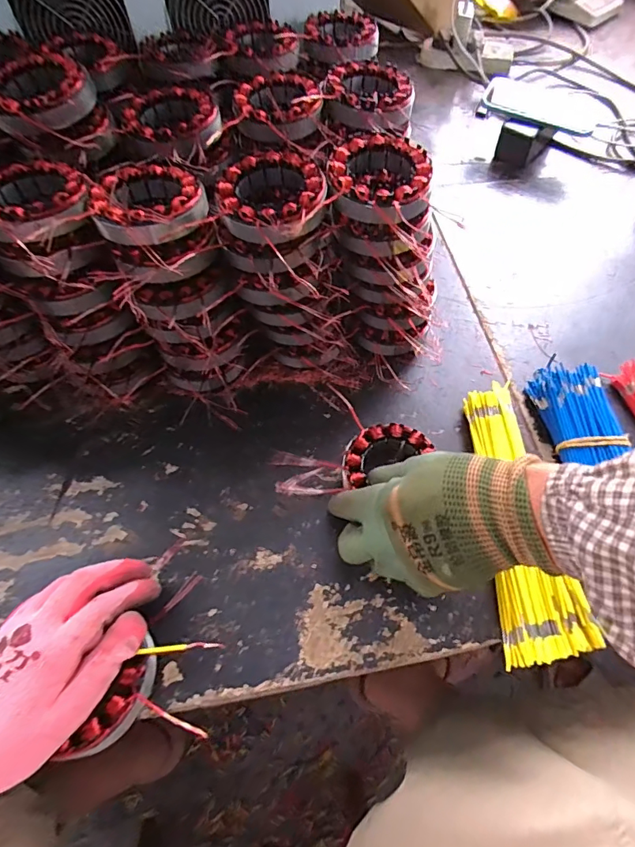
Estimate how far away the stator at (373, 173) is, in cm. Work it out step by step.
Edges: (326, 174), (432, 174)
True size ≈ 8.9 cm
Size in pixels = 432 − 326 = 106 px
Focal length ≈ 460 px
Distance = focal length × true size / size in pixels = 460 × 8.9 / 106 = 38.6 cm
